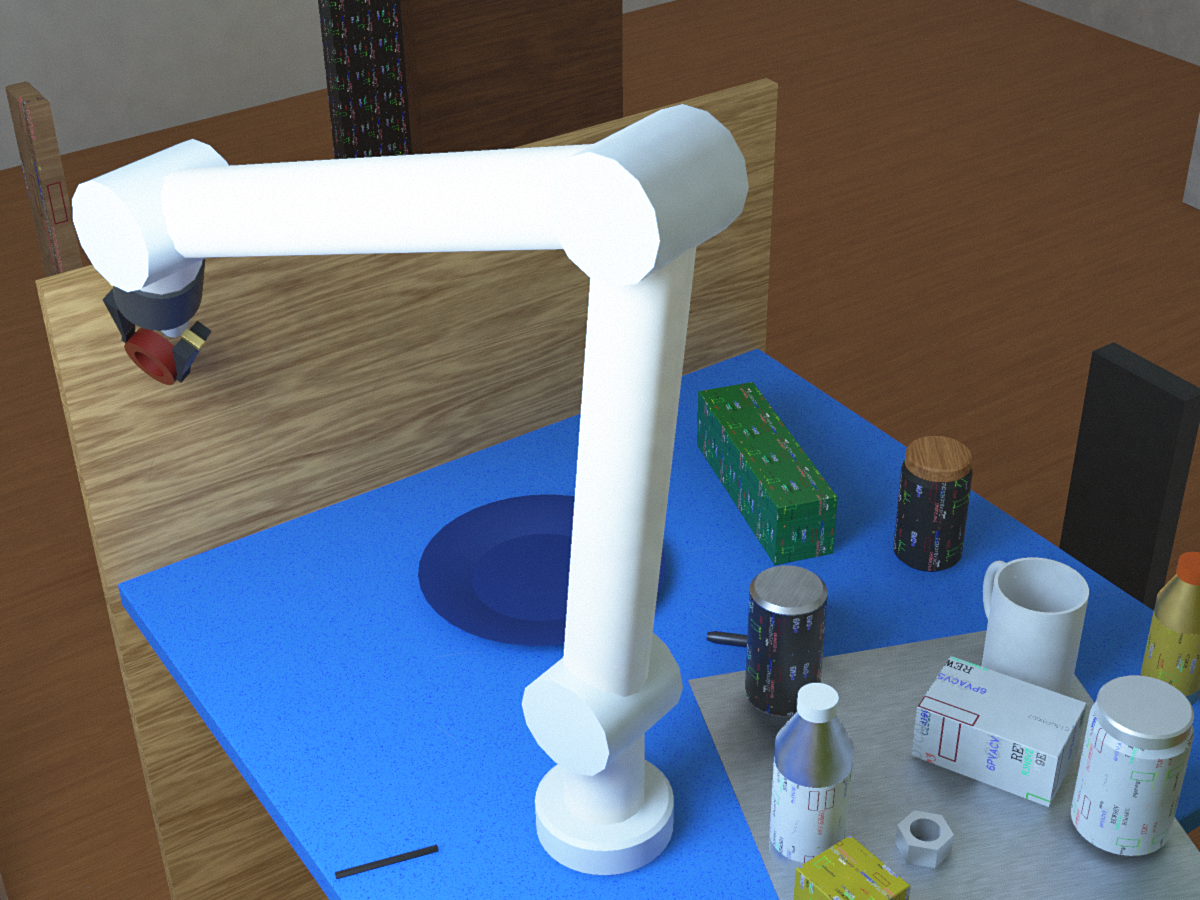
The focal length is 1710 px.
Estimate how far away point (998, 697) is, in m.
1.43
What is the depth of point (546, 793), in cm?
137.4
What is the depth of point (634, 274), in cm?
102.4
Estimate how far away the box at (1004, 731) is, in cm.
138.5
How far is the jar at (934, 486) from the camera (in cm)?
166.0
